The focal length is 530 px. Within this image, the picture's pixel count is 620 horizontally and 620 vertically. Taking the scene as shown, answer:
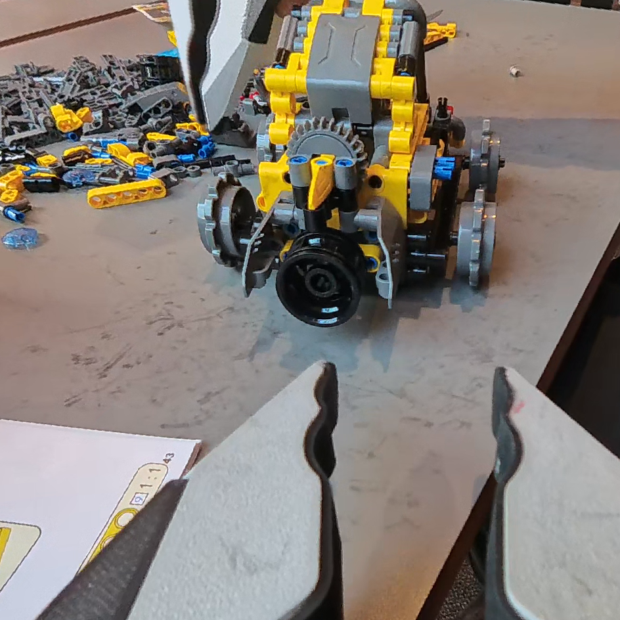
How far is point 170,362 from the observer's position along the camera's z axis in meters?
0.224

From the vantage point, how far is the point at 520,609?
5.9 centimetres

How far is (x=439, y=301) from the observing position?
0.776 feet

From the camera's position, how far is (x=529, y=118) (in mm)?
399

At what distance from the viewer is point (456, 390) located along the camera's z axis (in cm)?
19.1

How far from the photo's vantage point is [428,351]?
21.1 cm

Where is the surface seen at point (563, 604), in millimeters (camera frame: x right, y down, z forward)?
(34, 39, 59)

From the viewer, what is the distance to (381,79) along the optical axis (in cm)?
21.5

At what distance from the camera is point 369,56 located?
0.219 meters

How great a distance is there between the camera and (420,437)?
0.175m
